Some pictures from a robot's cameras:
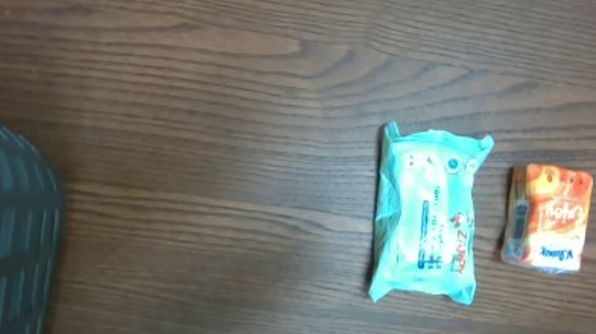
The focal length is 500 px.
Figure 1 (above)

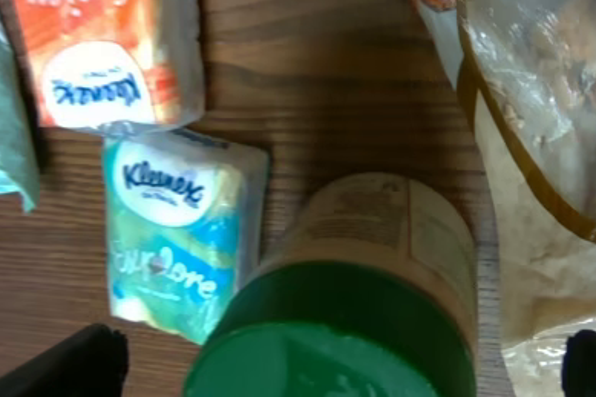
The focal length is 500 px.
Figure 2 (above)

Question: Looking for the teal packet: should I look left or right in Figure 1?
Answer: right

